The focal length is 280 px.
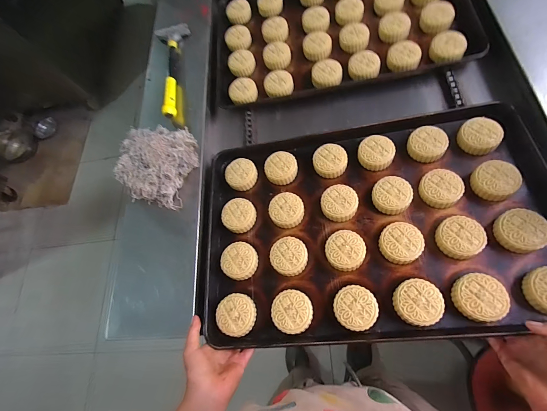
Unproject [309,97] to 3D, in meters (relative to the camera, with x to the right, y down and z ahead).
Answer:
(0.085, -0.260, 0.670)

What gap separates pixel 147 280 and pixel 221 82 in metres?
0.507

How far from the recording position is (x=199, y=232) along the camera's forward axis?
57.0 cm

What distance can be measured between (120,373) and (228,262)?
1.459 meters

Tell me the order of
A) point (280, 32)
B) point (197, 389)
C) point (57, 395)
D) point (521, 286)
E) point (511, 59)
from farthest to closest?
point (57, 395), point (280, 32), point (511, 59), point (521, 286), point (197, 389)

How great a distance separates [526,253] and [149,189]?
2.204ft

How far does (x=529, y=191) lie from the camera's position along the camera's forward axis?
0.477 meters

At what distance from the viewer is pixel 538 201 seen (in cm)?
46.4

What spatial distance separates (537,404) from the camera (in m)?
0.332

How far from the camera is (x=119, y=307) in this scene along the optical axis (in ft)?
1.750

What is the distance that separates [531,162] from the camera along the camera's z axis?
0.480 metres

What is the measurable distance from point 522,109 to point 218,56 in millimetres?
689

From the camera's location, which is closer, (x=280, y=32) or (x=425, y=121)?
(x=425, y=121)

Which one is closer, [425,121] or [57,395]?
[425,121]

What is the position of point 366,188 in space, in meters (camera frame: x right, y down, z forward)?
(0.181, -0.033, 0.542)

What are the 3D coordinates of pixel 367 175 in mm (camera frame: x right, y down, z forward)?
(187, -60, 555)

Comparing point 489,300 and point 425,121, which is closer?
point 489,300

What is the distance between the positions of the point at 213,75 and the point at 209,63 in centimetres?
3.7

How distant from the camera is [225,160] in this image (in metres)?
0.617

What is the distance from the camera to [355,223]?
1.714ft

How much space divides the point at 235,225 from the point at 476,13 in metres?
0.686

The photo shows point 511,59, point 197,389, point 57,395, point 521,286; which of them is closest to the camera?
point 197,389

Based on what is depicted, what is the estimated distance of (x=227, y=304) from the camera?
0.482 metres
